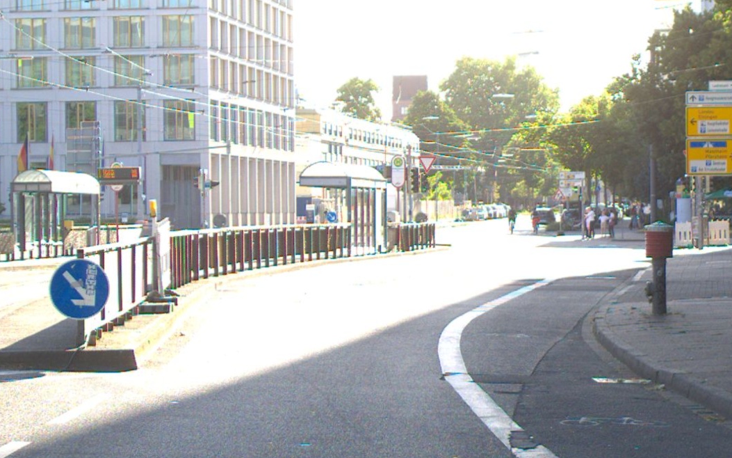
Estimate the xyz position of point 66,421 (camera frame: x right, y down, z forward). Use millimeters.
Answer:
(-2156, 1377, 17149)

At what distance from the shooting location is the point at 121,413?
59.1 feet

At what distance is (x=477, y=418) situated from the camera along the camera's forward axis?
18494 millimetres

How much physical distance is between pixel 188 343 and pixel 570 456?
1195 centimetres

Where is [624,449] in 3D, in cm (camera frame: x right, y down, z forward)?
(176, 149, 1619)

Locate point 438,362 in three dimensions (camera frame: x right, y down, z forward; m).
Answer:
(0.76, 1.40, 25.17)

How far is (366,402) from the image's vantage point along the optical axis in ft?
64.3

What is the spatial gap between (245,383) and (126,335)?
162 inches

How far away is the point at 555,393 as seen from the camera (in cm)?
2134

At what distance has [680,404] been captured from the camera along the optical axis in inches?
804

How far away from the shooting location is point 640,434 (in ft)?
56.5

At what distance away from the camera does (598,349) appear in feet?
91.9

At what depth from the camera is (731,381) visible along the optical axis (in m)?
21.0

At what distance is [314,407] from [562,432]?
2468mm

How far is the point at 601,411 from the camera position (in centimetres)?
1937

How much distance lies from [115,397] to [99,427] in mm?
2805
